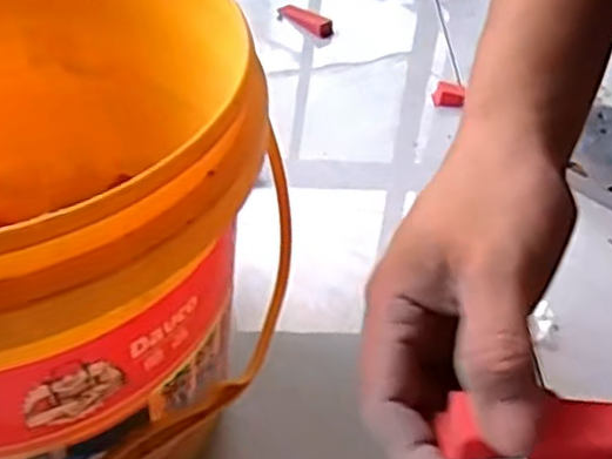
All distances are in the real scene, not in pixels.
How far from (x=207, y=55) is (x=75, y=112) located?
0.414 ft

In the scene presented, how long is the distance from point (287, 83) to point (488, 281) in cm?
217.6

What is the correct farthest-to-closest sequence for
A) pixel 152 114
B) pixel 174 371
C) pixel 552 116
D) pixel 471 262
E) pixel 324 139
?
pixel 324 139, pixel 152 114, pixel 174 371, pixel 552 116, pixel 471 262

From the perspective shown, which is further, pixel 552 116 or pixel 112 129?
pixel 112 129

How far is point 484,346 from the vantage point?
0.260m

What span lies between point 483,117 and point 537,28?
0.049 metres

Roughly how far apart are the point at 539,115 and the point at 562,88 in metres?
0.019

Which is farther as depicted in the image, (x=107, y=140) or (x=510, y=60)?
(x=107, y=140)

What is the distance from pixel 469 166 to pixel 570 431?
101 millimetres

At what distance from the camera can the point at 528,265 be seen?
0.872 feet

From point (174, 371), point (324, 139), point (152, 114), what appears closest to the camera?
point (174, 371)

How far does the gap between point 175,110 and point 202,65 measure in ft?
0.160

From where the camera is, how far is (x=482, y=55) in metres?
0.319

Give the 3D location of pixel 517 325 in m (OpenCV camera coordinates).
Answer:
(0.072, 0.032, 0.258)

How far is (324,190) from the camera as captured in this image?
2.709 m

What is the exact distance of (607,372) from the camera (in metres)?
0.553

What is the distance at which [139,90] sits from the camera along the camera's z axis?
45.3 cm

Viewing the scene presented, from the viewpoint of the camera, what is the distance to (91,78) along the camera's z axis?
1.512ft

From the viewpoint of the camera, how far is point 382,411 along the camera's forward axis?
0.915ft

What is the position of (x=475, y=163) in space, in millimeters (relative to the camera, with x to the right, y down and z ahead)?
(65, -26, 288)

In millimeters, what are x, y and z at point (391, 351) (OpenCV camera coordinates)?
(32, 44, 283)

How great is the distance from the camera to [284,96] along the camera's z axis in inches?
94.54

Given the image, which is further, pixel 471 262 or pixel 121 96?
pixel 121 96
